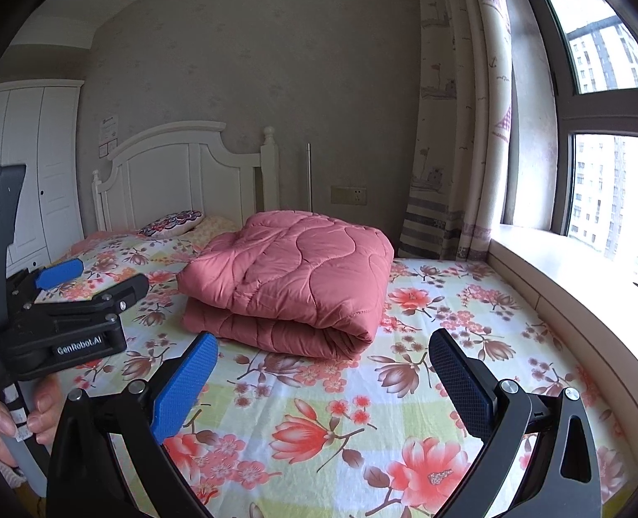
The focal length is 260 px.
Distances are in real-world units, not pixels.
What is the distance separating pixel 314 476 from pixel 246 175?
1.300 metres

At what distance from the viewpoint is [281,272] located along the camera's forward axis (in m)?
0.285

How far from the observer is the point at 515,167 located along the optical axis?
2.055 ft

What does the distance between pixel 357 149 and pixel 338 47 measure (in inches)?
22.90

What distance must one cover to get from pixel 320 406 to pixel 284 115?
1278 millimetres

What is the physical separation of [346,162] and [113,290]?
1.212 m

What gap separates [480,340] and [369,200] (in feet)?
3.392

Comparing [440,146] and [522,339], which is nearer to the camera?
[522,339]

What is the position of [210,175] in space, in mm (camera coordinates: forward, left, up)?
(1259, 592, 457)

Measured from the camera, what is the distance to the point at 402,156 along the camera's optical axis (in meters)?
1.146

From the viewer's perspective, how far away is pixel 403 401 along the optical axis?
0.227 meters

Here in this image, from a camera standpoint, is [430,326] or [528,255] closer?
[430,326]

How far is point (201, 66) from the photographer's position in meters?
1.062

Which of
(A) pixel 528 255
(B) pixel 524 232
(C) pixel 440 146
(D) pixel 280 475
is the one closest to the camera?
(D) pixel 280 475

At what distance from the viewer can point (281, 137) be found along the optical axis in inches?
46.70

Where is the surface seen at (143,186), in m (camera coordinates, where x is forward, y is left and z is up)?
(1.316, 1.130, 0.469)

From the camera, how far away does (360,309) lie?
254 millimetres

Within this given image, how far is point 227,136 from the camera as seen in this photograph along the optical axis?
1210 millimetres

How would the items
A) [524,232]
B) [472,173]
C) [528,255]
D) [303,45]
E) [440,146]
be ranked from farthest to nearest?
[303,45] → [440,146] → [524,232] → [472,173] → [528,255]

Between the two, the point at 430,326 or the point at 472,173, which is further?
the point at 472,173

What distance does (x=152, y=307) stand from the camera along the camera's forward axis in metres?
0.393

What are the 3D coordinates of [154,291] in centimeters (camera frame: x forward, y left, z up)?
(45.2, 34.5, -6.6)

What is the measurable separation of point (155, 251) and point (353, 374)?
1.970ft
